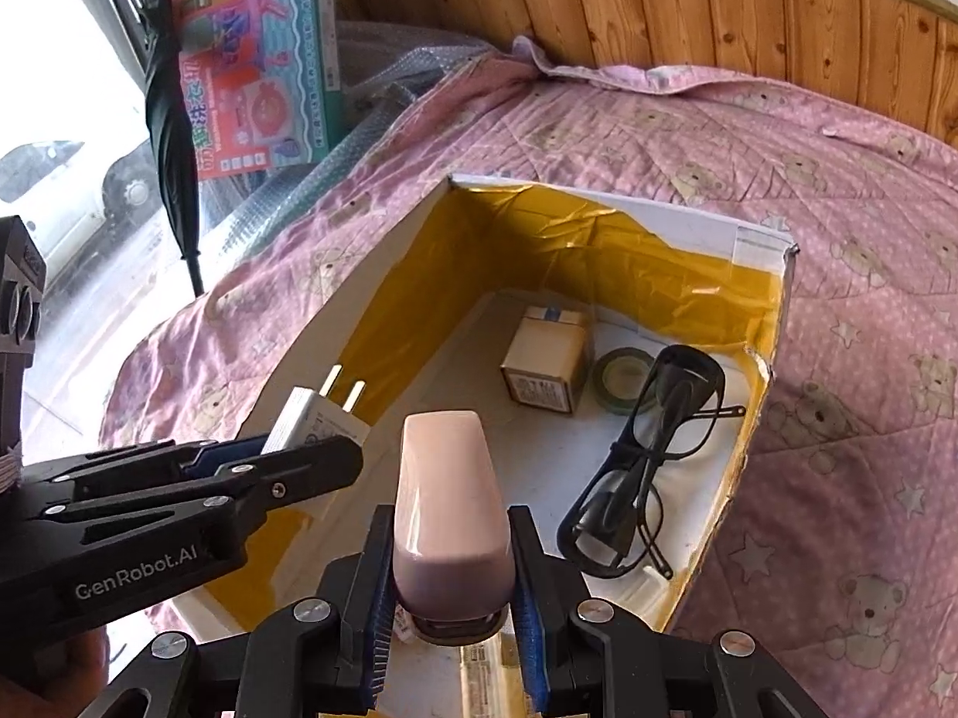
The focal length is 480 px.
Measured across, the pink stapler comes to 2.3 centimeters.
Of the folded dark umbrella and the yellowish packet, the one farther from the camera is the folded dark umbrella.
The z-distance from the camera to the small brown carton near 547,360 is 28.0 centimeters.
Between the colourful toy carton near 268,55 and the pink stapler, the one that lies farther from the camera is the colourful toy carton.
Of the adapter and the tape roll, the lower depth value goes to the adapter.
